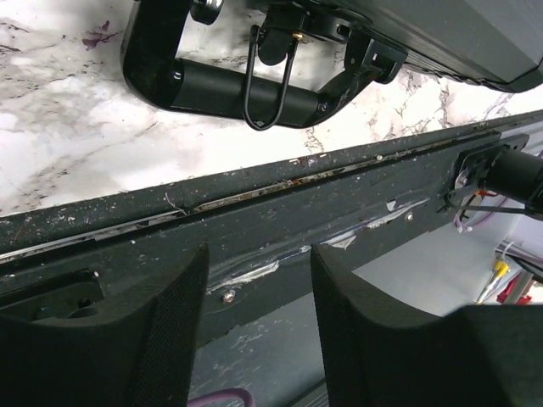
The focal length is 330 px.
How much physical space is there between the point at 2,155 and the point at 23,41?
0.05 metres

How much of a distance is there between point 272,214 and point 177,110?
0.12 meters

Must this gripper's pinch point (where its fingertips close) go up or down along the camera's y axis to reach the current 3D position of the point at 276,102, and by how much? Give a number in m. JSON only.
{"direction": "up", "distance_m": 0.077}

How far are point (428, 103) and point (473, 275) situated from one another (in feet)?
1.85

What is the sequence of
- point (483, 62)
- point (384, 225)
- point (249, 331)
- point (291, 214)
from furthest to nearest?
point (384, 225) > point (249, 331) > point (291, 214) > point (483, 62)

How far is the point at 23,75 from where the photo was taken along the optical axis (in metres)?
0.13

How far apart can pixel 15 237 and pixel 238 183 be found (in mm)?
128

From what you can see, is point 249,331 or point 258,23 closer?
point 258,23

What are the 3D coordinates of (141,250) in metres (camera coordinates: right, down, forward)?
(-0.082, 0.027, 0.205)

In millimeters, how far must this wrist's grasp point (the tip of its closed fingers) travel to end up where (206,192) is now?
84

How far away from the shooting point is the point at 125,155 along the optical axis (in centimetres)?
17.1

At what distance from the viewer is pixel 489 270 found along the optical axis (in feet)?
2.60

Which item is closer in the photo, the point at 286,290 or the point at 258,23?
the point at 258,23

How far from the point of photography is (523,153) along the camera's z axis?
435 mm

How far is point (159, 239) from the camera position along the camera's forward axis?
0.21 m

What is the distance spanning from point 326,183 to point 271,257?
7.8 centimetres

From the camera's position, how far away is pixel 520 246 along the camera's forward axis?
28.52 inches

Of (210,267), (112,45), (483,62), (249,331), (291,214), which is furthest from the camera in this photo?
(249,331)

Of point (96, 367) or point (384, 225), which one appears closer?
point (96, 367)

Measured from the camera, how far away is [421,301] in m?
0.58

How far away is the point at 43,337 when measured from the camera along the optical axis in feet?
0.14

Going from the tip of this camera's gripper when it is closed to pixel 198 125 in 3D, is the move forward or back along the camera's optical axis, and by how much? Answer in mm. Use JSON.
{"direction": "forward", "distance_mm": 38}

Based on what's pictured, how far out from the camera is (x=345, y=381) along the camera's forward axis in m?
0.08

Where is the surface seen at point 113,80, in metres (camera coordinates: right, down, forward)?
(-0.074, -0.059, 0.152)

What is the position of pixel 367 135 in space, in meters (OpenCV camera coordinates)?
(0.079, -0.061, 0.282)

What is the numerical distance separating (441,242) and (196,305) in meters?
0.48

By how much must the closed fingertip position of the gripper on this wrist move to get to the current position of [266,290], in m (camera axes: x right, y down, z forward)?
(0.000, 0.055, 0.146)
